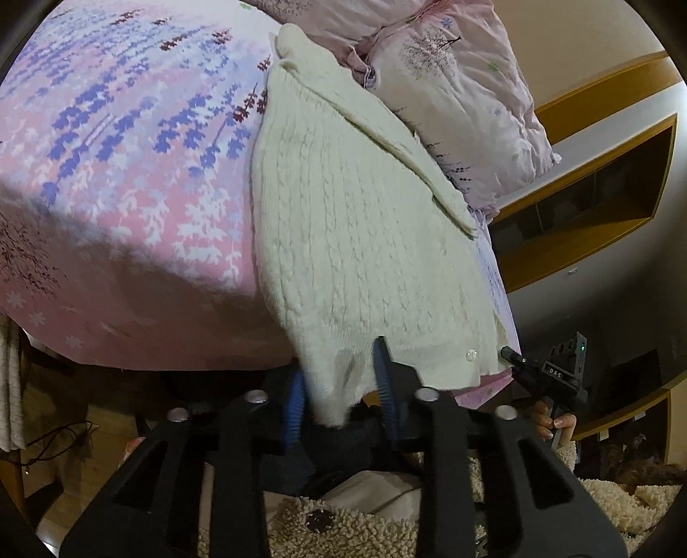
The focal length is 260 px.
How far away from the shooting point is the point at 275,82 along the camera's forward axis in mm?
167

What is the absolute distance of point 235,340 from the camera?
0.374ft

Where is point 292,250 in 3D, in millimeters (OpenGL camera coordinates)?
(-22, 13, -115)

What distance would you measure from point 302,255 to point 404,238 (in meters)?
0.11

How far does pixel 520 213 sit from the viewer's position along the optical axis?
141.7 centimetres

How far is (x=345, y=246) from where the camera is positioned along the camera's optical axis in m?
0.14

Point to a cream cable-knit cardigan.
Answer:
(364, 223)

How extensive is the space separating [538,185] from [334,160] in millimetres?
1005

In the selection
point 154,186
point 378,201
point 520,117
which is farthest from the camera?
point 520,117

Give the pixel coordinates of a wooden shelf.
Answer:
[593,202]

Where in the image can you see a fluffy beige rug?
[364, 527]

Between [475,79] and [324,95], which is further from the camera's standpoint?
[475,79]

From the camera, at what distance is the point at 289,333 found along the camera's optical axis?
102 mm

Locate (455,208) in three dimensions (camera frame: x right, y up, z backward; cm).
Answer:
(19.1, 12.0, -40.8)

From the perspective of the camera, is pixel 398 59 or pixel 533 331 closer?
pixel 398 59

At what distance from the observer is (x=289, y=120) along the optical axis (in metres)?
0.15

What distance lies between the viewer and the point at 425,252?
9.13 inches

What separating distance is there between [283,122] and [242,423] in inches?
6.49

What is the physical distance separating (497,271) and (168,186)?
0.82 metres

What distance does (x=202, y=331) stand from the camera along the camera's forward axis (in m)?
0.10
